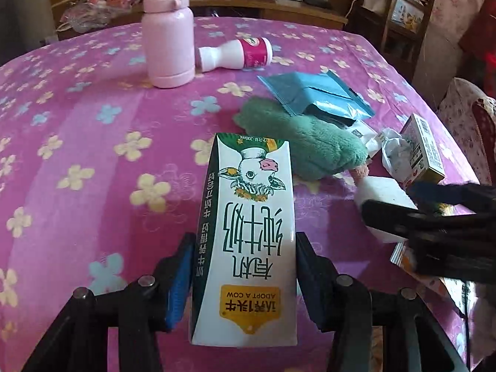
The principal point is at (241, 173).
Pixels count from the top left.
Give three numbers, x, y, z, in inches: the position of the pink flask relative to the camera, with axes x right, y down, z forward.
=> (-3.4, -7.0, 8.5)
